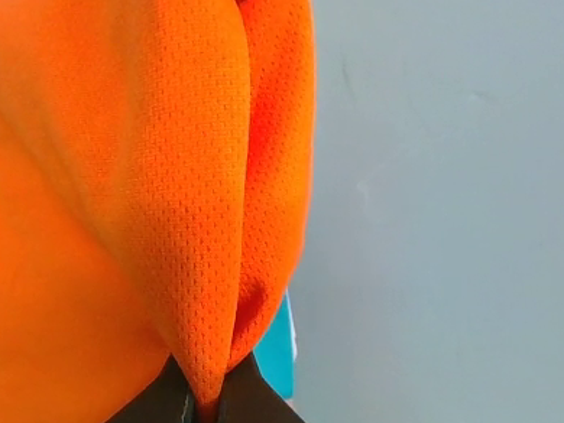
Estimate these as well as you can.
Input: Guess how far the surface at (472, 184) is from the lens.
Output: 0.425 m
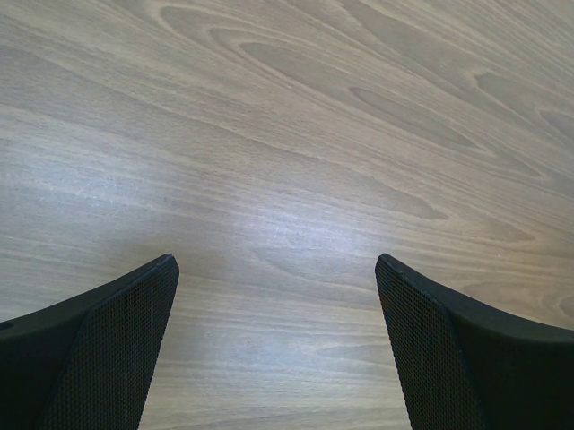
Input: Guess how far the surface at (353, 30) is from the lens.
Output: 0.296 m
